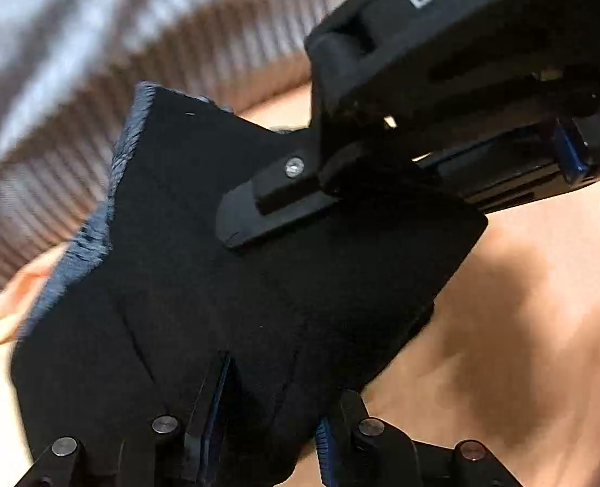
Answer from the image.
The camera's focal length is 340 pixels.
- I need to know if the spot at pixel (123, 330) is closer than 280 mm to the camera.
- yes
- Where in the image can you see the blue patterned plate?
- I can't find the blue patterned plate in this picture.
